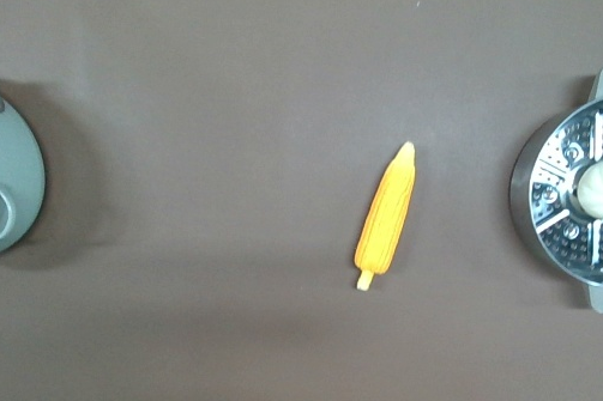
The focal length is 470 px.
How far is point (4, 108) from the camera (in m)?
0.599
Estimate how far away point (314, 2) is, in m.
0.608
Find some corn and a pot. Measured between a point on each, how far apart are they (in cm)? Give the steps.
Corn: at (385, 219), depth: about 61.5 cm
Pot: at (1, 182), depth: about 56.1 cm
Gap across the image: about 47.4 cm
Depth gap = 61.5 - 56.1 = 5.4 cm
Total distance = sqrt(gap across the image^2 + depth gap^2) = sqrt(47.4^2 + 5.4^2) = 47.7 cm
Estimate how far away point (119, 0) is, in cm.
61.5
